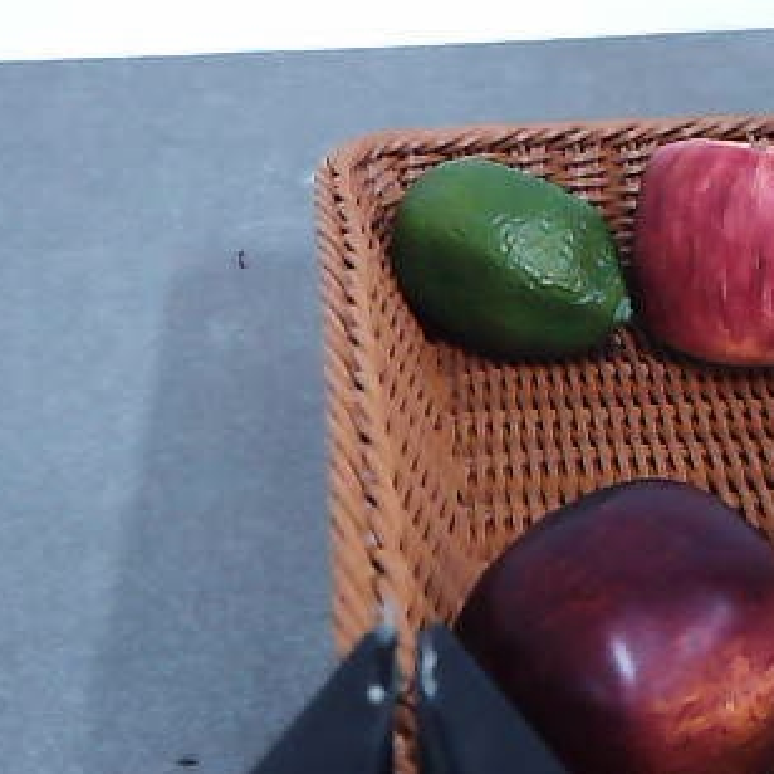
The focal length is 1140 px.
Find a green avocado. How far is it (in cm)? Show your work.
Position in the image: (508, 257)
Opposite edges: (394, 218), (631, 316)
Span in pixels = sqrt((631 - 394)**2 + (316 - 218)**2) = 256 px
Actual span ~ 8.3 cm
Distance = focal length * actual span / span in pixels = 1140 * 8.3 / 256 = 37.0 cm
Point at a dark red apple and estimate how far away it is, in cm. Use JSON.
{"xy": [647, 632], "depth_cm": 19.6}
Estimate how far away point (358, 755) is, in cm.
9.6
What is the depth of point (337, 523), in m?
0.23
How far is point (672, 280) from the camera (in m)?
0.34
